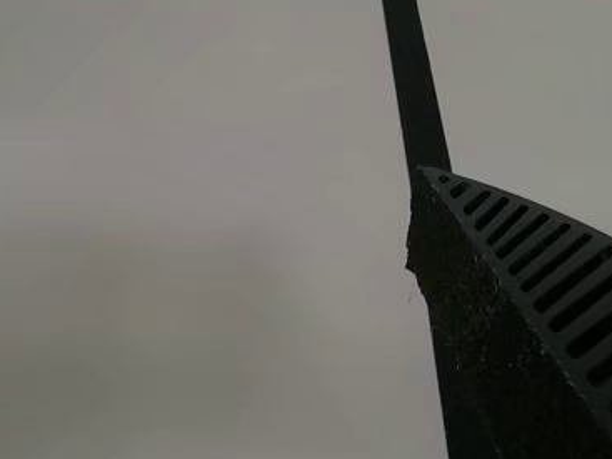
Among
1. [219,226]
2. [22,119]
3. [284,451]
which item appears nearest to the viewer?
[284,451]

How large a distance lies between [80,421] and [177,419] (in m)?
0.04

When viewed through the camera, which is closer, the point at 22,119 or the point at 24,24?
the point at 22,119

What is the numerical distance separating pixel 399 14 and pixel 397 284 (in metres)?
0.22

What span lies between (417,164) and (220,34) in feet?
0.54

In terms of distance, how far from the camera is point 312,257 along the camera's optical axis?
0.34 metres

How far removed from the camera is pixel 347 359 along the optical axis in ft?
1.01

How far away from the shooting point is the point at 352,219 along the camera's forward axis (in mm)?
356

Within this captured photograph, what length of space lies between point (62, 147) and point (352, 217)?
172 mm

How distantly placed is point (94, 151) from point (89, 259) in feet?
0.25

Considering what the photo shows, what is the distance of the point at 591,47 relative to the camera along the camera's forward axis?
1.509ft

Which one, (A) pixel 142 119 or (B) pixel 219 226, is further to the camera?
(A) pixel 142 119

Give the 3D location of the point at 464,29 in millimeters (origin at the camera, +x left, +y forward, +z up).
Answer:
(-109, 461, 139)

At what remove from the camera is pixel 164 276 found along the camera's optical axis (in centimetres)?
32.5

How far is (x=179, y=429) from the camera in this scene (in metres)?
0.28

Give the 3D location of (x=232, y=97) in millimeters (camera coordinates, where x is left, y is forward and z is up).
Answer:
(46, 404, 82)

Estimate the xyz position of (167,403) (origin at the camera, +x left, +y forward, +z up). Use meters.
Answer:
(0.061, 0.289, -0.077)

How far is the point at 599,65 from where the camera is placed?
0.45 meters

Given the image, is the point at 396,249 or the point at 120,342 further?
the point at 396,249

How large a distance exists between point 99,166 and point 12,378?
129 mm

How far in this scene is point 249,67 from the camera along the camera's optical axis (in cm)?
42.2

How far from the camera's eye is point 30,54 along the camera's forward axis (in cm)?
41.4

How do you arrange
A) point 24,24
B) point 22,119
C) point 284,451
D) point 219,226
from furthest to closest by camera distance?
1. point 24,24
2. point 22,119
3. point 219,226
4. point 284,451
